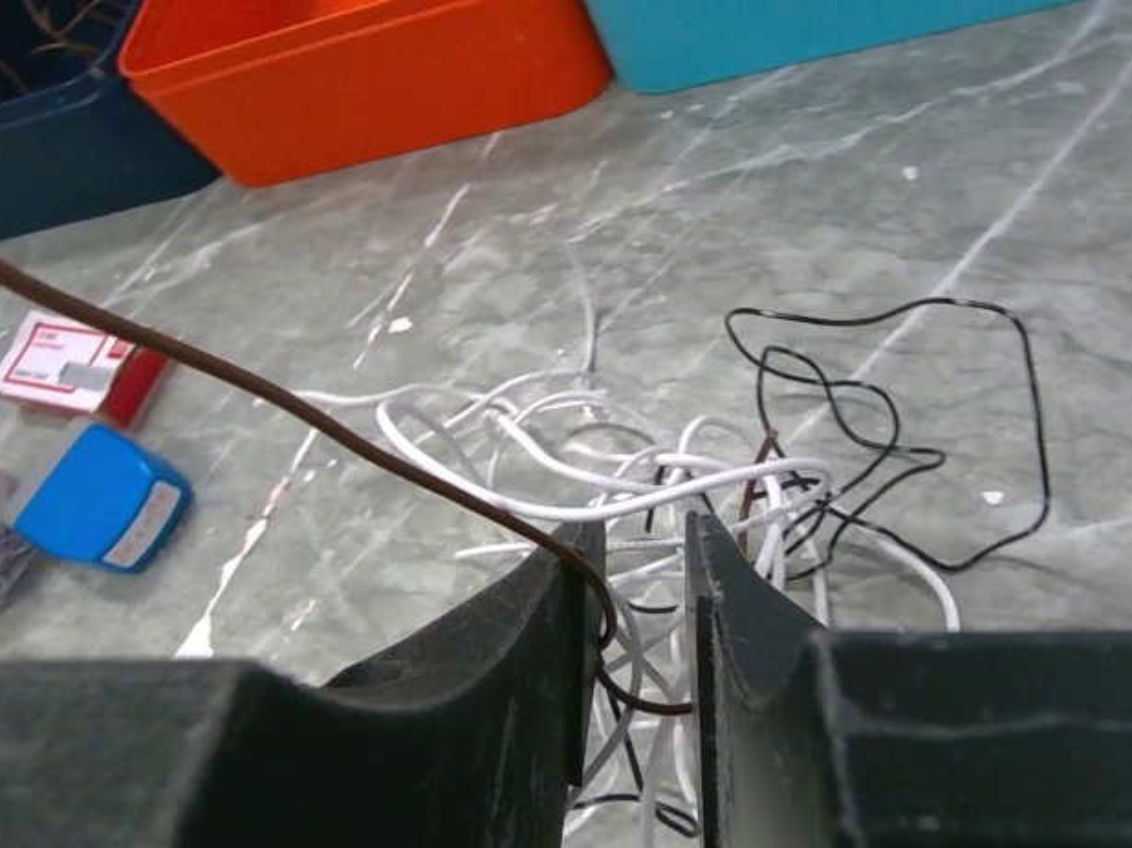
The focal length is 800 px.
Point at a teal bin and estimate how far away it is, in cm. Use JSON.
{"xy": [685, 44], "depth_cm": 27.4}
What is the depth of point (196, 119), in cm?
31.0
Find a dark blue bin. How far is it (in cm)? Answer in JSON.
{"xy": [43, 160], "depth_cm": 33.9}
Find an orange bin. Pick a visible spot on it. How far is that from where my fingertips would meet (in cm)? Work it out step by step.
Where the fingertips would meet: at (644, 536), depth ≈ 14.9 cm
Orange bin: at (308, 86), depth ≈ 29.4 cm
Forward = object depth - fingertip depth = 29.4 - 14.9 = 14.5 cm
Right of the fingertips ≈ -13.1 cm
Down from the fingertips ≈ -14.9 cm
Straight-line distance = √(forward² + right² + down²) = √(14.5² + (-13.1)² + (-14.9)²) = 24.6 cm
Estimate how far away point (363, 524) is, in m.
0.246
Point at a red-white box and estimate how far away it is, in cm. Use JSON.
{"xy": [70, 370], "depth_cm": 30.0}
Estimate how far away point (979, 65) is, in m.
0.255
